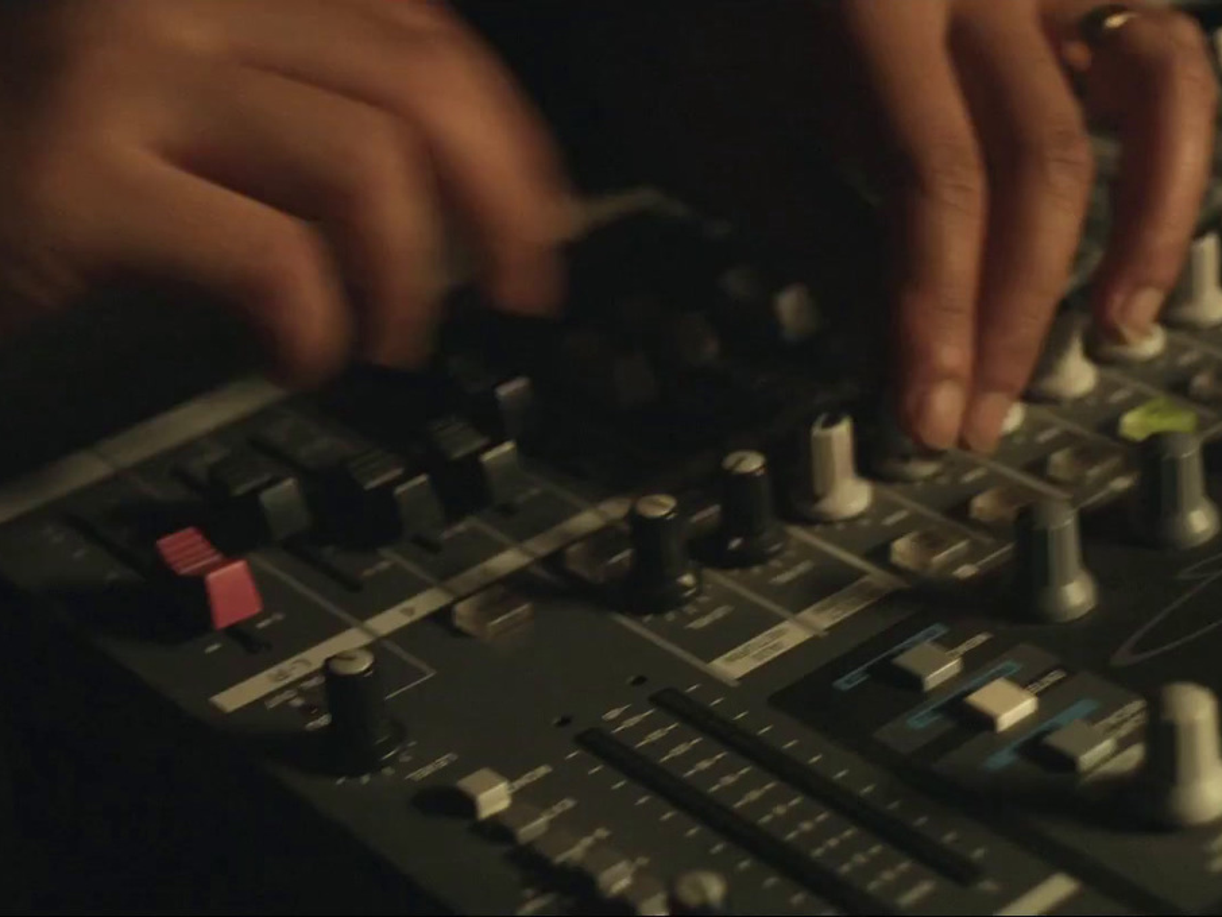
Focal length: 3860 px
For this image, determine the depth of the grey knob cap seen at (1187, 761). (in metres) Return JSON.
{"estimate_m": 0.463}
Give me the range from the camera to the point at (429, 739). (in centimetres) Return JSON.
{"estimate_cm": 49.4}
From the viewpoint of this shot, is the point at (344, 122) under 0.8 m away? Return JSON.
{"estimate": true}
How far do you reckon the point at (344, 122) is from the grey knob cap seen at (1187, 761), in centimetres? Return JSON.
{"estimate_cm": 14.5}
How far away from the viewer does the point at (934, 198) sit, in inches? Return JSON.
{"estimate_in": 21.8}
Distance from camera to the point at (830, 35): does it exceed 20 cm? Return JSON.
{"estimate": true}
